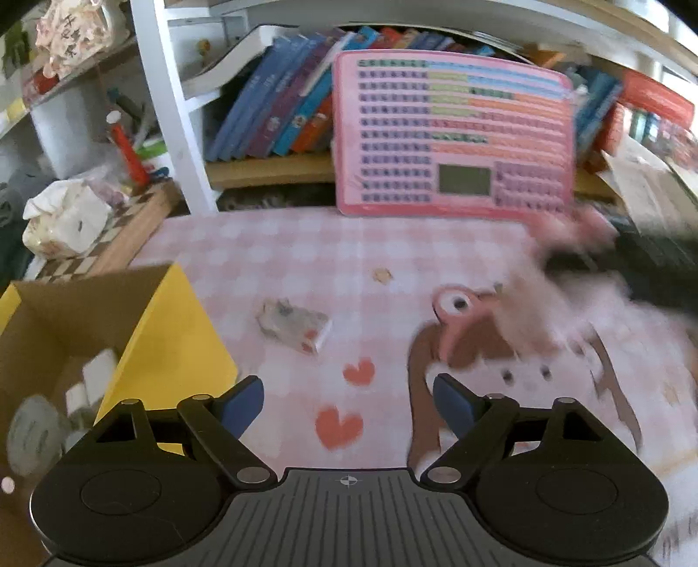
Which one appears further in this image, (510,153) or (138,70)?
(138,70)

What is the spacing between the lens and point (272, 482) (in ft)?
0.19

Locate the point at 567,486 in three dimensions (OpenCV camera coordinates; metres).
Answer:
(0.045, 0.038, 0.048)

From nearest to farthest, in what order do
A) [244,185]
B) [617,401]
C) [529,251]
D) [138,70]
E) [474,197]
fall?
[617,401]
[529,251]
[474,197]
[244,185]
[138,70]

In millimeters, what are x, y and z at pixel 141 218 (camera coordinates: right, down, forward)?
(-306, -121, 397)

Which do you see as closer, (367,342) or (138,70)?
(367,342)

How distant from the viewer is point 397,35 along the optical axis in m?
0.32

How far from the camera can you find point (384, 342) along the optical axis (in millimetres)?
268

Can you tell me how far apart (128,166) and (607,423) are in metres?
0.69

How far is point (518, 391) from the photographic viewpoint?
22.4cm

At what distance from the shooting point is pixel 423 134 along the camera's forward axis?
1.150 feet

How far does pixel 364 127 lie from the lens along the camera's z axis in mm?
353

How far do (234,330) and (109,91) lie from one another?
0.80 meters

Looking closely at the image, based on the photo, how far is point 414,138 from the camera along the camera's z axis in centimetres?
35.3

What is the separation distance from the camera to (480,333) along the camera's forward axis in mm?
267

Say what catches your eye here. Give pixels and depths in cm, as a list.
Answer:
- bookshelf [271, 122]: 42.5 cm
- yellow-flapped cardboard box [170, 340]: 16.5 cm
- pink button board [454, 140]: 34.8 cm
- small star-shaped scrap [383, 275]: 32.4 cm
- white shelf post [175, 114]: 33.3 cm
- small crumpled packet [295, 325]: 26.9 cm

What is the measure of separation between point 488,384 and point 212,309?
263 millimetres

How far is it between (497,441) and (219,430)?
0.07m
